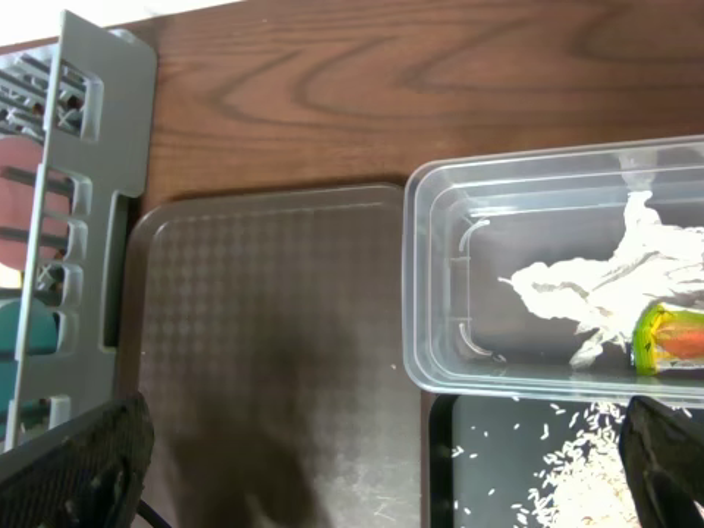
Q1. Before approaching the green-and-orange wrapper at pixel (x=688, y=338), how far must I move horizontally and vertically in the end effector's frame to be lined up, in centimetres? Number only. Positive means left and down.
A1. (-18.6, 9.0)

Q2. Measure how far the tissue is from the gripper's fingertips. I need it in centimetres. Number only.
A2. 27.9

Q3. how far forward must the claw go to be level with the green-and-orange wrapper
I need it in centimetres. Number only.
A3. 17.1

